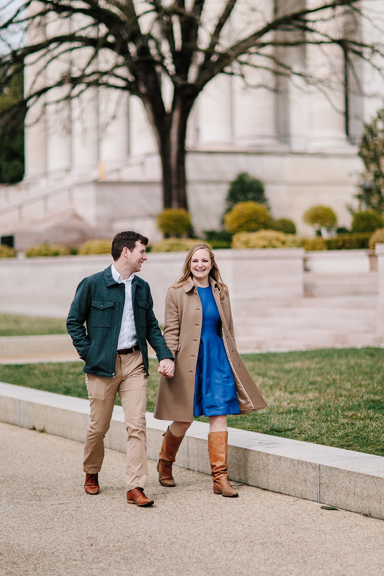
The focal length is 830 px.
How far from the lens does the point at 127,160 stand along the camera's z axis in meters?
41.6

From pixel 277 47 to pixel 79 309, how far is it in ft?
97.0

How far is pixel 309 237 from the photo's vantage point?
29.8 m

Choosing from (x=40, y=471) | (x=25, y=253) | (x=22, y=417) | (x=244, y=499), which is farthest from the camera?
(x=25, y=253)

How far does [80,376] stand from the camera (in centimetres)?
1189

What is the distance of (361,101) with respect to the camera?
40.6 meters

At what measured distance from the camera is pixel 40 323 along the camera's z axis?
2029cm

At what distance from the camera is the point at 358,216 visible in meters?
24.4

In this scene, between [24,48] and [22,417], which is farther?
[24,48]

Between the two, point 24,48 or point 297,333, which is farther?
point 24,48

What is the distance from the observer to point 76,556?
4.97 metres

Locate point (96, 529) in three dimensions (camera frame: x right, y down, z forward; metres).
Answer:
(-0.64, 1.61, 5.51)

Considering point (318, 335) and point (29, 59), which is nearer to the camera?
point (318, 335)

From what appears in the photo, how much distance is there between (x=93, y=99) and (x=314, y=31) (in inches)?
246

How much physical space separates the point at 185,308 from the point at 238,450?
1.27 metres

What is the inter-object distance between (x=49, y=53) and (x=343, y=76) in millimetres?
15202

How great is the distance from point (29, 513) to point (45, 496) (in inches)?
20.3

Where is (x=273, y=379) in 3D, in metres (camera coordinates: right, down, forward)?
(1.04, 1.17, 10.61)

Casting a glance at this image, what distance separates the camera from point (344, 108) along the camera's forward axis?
3550cm

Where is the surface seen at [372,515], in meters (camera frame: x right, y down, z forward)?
(1.23, 1.55, 5.64)

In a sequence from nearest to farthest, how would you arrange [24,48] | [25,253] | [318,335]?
[318,335] < [24,48] < [25,253]

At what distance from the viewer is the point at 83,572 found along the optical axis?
15.4ft

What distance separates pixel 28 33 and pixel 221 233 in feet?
29.6
